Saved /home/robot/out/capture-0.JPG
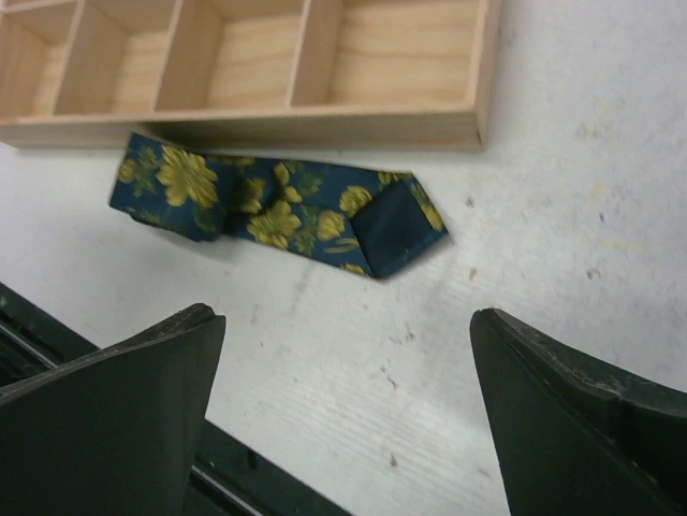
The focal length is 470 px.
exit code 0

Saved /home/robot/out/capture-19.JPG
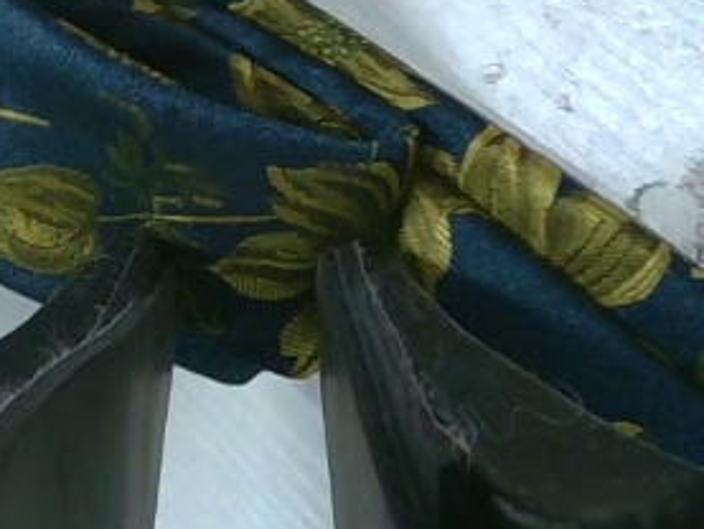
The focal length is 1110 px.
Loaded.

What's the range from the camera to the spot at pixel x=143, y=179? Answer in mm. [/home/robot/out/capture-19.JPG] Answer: 139 mm.
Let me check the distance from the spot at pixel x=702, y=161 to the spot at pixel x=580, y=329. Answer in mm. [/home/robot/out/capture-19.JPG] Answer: 25 mm.
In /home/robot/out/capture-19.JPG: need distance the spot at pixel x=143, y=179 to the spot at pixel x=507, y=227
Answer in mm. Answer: 47 mm.
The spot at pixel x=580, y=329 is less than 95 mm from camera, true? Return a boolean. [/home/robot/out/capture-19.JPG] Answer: False
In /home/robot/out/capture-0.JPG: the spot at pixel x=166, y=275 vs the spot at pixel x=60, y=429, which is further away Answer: The spot at pixel x=166, y=275.
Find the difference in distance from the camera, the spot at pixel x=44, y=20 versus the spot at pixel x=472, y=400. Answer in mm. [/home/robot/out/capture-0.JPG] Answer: 178 mm.
